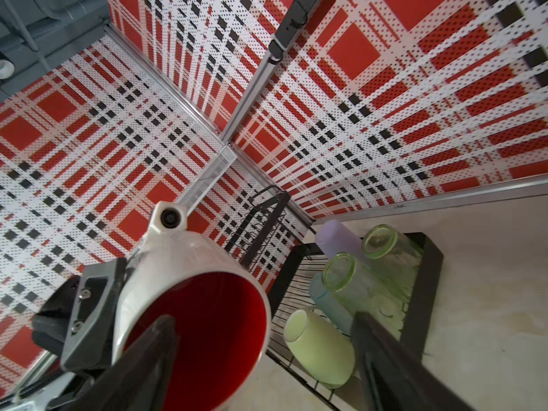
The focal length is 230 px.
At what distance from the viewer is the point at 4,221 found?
582 mm

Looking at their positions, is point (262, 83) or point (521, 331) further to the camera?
point (262, 83)

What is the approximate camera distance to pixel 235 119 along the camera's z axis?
698 millimetres

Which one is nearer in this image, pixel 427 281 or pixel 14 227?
pixel 427 281

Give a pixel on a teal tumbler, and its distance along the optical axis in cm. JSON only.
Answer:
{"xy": [321, 302], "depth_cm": 42.1}

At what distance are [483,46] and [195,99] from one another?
0.73 metres

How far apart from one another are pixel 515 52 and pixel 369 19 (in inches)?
7.88

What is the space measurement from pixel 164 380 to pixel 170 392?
0.280 ft

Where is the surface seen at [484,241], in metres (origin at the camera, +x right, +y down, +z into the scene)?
(0.342, 0.055, 0.395)

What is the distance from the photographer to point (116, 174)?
70.8cm

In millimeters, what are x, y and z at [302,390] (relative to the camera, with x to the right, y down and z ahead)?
(55, 339, 460)

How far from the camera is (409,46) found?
37.9cm

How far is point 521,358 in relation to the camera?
28.3cm

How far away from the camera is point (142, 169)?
0.74 m

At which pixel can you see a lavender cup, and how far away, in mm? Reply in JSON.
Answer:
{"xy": [336, 238], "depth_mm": 447}

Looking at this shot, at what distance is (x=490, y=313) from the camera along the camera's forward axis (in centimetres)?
32.9

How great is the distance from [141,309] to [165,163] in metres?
0.76

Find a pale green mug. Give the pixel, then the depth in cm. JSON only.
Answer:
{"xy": [319, 348], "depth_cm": 36.9}

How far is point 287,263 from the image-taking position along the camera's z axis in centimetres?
73.0
